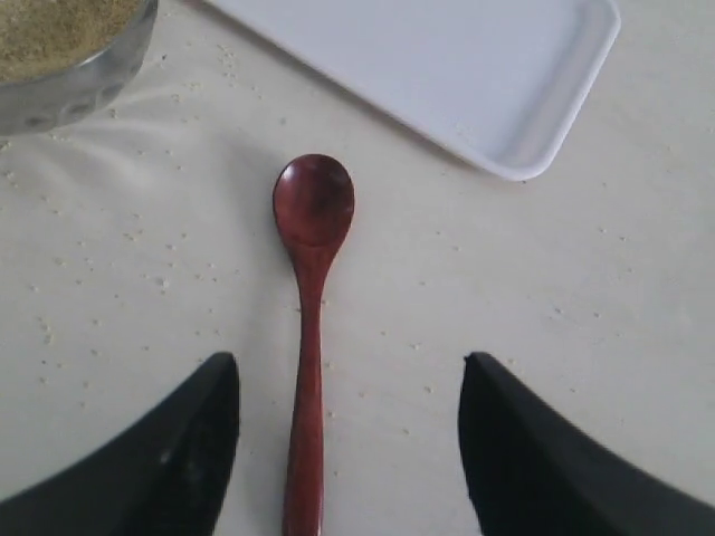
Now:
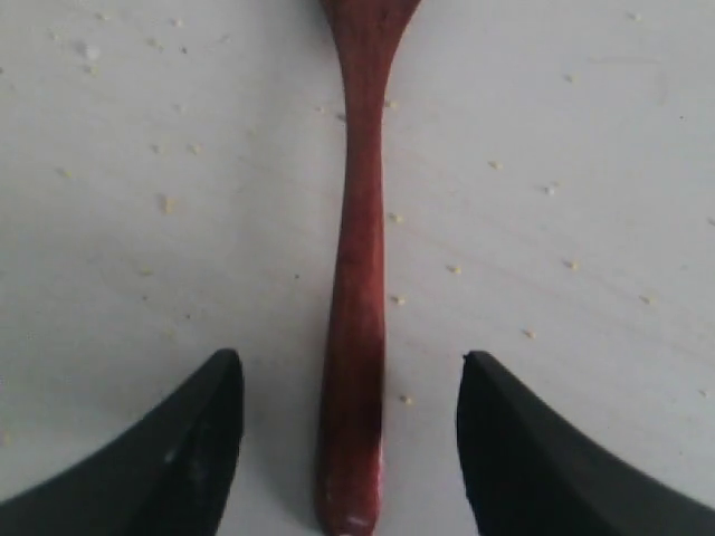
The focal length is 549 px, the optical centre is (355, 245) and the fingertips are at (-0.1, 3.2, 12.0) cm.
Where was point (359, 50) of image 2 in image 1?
[307, 274]
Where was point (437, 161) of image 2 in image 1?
[353, 332]
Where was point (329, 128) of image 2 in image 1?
[291, 316]
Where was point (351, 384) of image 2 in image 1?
[304, 461]
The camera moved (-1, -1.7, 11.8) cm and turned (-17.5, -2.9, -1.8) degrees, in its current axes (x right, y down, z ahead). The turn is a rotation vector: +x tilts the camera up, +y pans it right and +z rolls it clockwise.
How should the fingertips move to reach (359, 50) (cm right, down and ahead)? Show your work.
Match in image 1: (307, 274)
Lens distortion: small
With the camera's turn undone = (307, 274) rotated by (17.5, 2.9, 1.8) degrees = (336, 102)
Parallax in y = 102 − 50 = 52 px
Pixels from centre = 102 − 245 = -143 px
Depth = (focal length × move down − pixels from centre × move ahead) / parallax = (549 × (-1.7) − (-143) × 11.8) / 52 = (-933.3 − (-1687.4)) / 52 = 754.1 / 52 = 14.5 cm
Right of the camera = (x − centre x) × depth / focal length = (359 − 355) × 14.5 / 549 = 0.1 cm
Down from the camera = (y − centre y) × depth / focal length = (50 − 245) × 14.5 / 549 = -5.2 cm
Offset = (right, down, depth) − fingertips = (0.1, -5.2, 14.5) − (-0.1, 3.2, 12.0) = (0.2, -8.4, 2.5) cm
If I closed now, would that point be between the fingertips? no
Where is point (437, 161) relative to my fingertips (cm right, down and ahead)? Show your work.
Match in image 1: (353, 332)
Lens distortion: small
With the camera's turn undone = (353, 332) rotated by (17.5, 2.9, 1.8) degrees = (381, 163)
Parallax in x = 381 − 437 = -56 px
Pixels from centre = 381 − 355 = 26 px
Depth = (focal length × move right − pixels from centre × move ahead) / parallax = (549 × (-1) − 26 × 11.8) / (-56) = (-549 − 306.8) / (-56) = -855.8 / (-56) = 15.3 cm
Right of the camera = (x − centre x) × depth / focal length = (437 − 355) × 15.3 / 549 = 2.3 cm
Down from the camera = (y − centre y) × depth / focal length = (161 − 245) × 15.3 / 549 = -2.3 cm
Offset = (right, down, depth) − fingertips = (2.3, -2.3, 15.3) − (-0.1, 3.2, 12.0) = (2.4, -5.5, 3.3) cm
If I closed now, would that point be between the fingertips? no
